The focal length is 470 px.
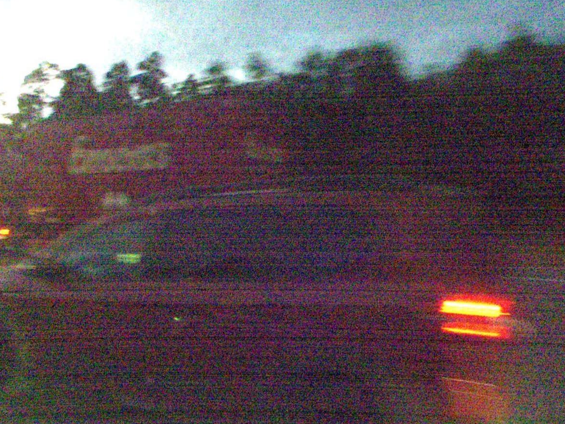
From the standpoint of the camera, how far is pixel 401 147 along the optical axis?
3331 cm

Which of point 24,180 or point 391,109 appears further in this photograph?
point 391,109

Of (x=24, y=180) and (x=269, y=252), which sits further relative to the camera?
(x=24, y=180)

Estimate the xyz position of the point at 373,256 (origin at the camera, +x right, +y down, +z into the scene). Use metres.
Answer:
(0.46, 0.22, 2.56)

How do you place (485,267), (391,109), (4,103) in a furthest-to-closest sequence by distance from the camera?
(4,103) > (391,109) > (485,267)

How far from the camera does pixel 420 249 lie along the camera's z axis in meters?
2.34

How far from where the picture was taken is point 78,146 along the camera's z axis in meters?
12.3

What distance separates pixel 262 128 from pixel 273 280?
7683 mm

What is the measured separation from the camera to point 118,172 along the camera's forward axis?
11762mm

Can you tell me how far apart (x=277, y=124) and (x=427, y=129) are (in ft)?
92.8

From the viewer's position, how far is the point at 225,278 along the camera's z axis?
11.0ft

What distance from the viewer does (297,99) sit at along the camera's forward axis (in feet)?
36.5

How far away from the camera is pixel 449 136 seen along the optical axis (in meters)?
34.3

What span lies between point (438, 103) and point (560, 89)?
41.0ft

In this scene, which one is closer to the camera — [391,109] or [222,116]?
[222,116]

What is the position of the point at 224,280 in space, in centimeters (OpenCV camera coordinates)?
(-35, 40, 283)

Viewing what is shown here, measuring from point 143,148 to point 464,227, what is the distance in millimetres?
10089

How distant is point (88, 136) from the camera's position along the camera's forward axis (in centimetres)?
1216

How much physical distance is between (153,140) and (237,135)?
7.66 ft

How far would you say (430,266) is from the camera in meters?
2.33

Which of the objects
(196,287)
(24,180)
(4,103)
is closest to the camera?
(196,287)

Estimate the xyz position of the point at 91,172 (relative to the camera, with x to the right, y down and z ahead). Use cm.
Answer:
(-507, -100, 1209)

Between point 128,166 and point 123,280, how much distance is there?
903 centimetres
